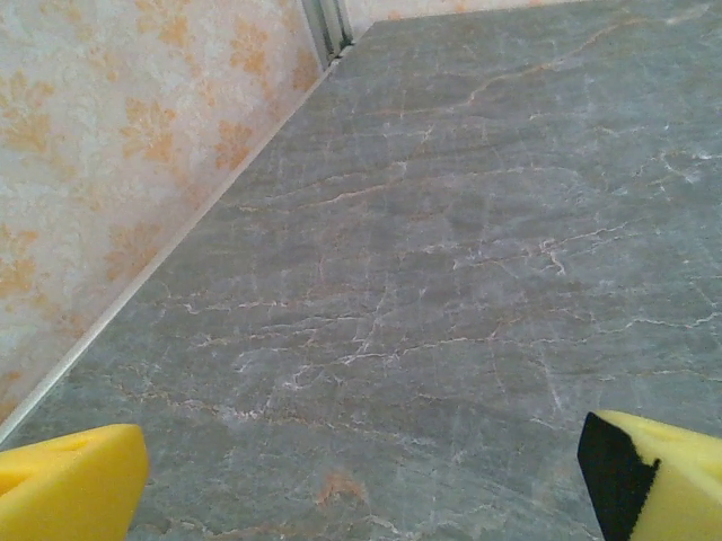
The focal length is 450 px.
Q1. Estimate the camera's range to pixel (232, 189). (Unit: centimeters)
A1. 32.1cm

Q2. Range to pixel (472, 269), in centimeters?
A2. 21.7cm

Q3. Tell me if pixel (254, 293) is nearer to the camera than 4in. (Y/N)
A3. N

